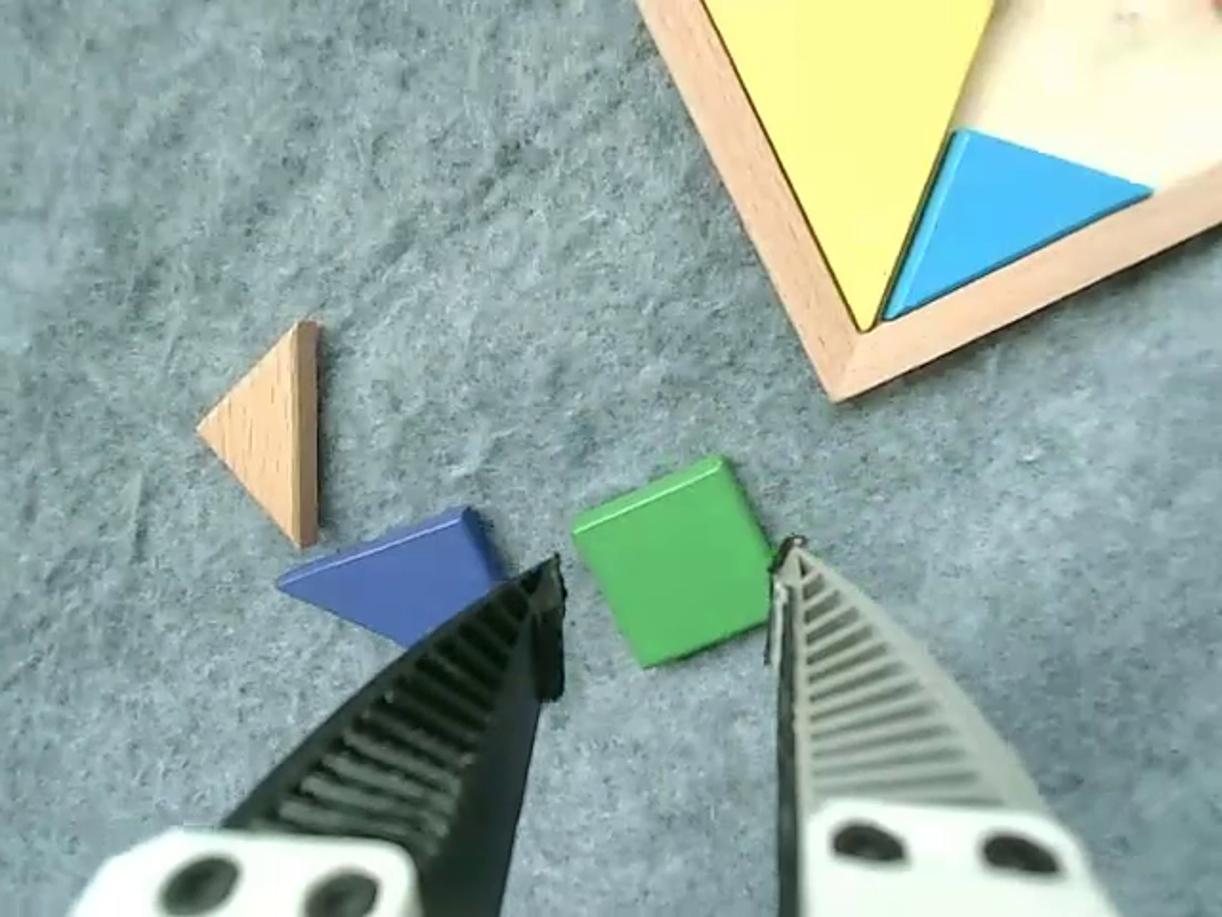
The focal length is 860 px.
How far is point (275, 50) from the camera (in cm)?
16.5
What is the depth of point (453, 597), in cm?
18.4
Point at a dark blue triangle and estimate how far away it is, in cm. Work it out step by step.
Position in the image: (392, 575)
Opposite edges: (332, 613), (497, 552)
Span in the image = √((497 − 332)² + (613 − 552)²) = 176 px
Physical span ≈ 3.9 cm
Distance = focal length × physical span ÷ span in the image = 860 × 3.9 ÷ 176 = 19.1 cm
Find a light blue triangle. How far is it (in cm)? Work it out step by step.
Position in the image: (1003, 201)
Opposite edges: (958, 131), (1019, 256)
Span in the image = √((1019 − 958)² + (256 − 131)²) = 139 px
Physical span ≈ 2.4 cm
Distance = focal length × physical span ÷ span in the image = 860 × 2.4 ÷ 139 = 14.8 cm
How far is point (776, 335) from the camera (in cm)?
16.9
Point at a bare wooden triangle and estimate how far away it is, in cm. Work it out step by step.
Position in the image: (270, 430)
Opposite edges: (197, 433), (317, 434)
Span in the image = √((317 − 197)² + (434 − 433)²) = 120 px
Physical span ≈ 2.6 cm
Distance = focal length × physical span ÷ span in the image = 860 × 2.6 ÷ 120 = 18.6 cm
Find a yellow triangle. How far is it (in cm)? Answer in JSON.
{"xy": [860, 98], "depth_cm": 14.7}
